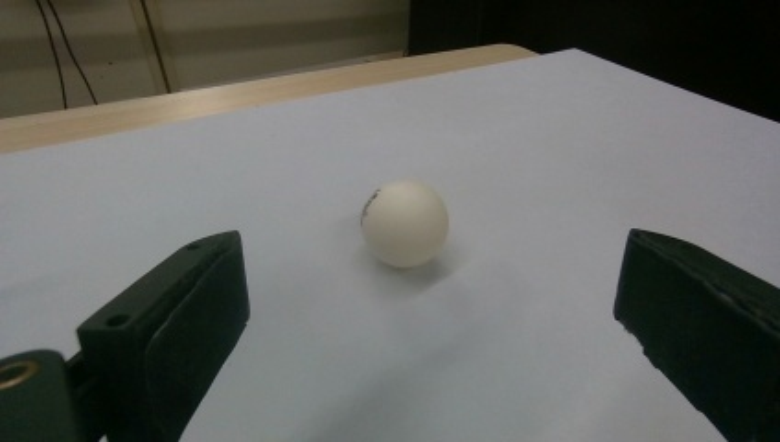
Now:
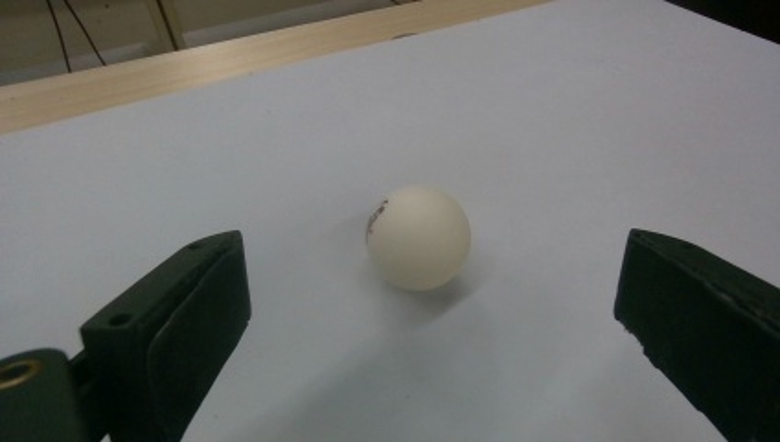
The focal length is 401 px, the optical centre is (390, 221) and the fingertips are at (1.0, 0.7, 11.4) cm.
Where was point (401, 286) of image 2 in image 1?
[390, 263]
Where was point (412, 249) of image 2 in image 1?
[401, 227]
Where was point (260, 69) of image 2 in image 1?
[260, 106]
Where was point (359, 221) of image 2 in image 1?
[353, 219]
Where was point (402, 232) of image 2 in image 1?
[392, 213]
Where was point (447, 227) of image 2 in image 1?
[430, 210]
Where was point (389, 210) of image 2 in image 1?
[381, 197]
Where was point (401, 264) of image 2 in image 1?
[391, 240]
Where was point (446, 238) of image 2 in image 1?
[429, 219]
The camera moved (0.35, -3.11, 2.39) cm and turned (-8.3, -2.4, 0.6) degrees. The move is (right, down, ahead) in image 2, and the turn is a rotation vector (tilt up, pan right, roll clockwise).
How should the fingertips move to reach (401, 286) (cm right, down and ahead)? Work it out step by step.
Match in image 1: (390, 263)
Lens distortion: small
Corrected for the turn = (390, 263) rotated by (8.3, 2.4, -0.6) degrees = (407, 205)
Disparity in y = 205 - 286 = -81 px
Pixels from centre = 205 - 221 = -16 px
Depth = (focal length * move down - pixels from centre * move ahead) / disparity = (401 * (-3.11) - (-16) * 2.39) / (-81) = (-1247.11 - (-38.24)) / (-81) = -1208.87 / (-81) = 14.9 cm
Right of the camera = (x - centre x) * depth / focal length = (401 - 390) * 14.9 / 401 = 0.4 cm
Down from the camera = (y - centre y) * depth / focal length = (286 - 221) * 14.9 / 401 = 2.4 cm
From the fingertips = (right, down, depth) - fingertips = (0.4, 2.4, 14.9) - (1.0, 0.7, 11.4) = (-0.6, 1.7, 3.5) cm
If I closed now, would that point be between the fingertips? no
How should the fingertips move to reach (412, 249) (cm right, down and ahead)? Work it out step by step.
Match in image 1: (401, 227)
Lens distortion: small
Corrected for the turn = (401, 227) rotated by (8.3, 2.4, -0.6) degrees = (418, 168)
Disparity in y = 168 - 249 = -81 px
Pixels from centre = 168 - 221 = -53 px
Depth = (focal length * move down - pixels from centre * move ahead) / disparity = (401 * (-3.11) - (-53) * 2.39) / (-81) = (-1247.11 - (-126.67)) / (-81) = -1120.44 / (-81) = 13.8 cm
Right of the camera = (x - centre x) * depth / focal length = (412 - 390) * 13.8 / 401 = 0.8 cm
Down from the camera = (y - centre y) * depth / focal length = (249 - 221) * 13.8 / 401 = 1.0 cm
From the fingertips = (right, down, depth) - fingertips = (0.8, 1.0, 13.8) - (1.0, 0.7, 11.4) = (-0.2, 0.3, 2.4) cm
If I closed now, would that point be between the fingertips? no
